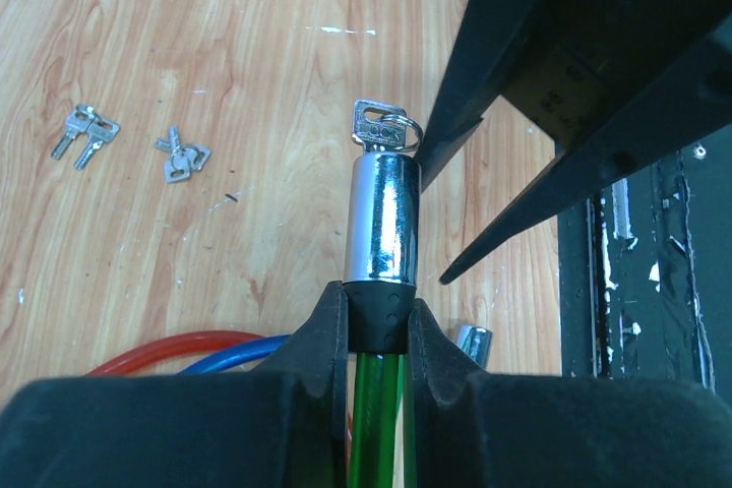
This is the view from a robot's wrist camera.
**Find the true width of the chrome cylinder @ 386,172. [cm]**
2 cm.

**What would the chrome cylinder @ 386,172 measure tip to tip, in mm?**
38 mm.

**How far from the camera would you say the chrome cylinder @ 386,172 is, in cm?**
13 cm.

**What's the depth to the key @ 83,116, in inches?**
12 in.

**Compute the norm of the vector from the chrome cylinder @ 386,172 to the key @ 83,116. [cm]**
29 cm.

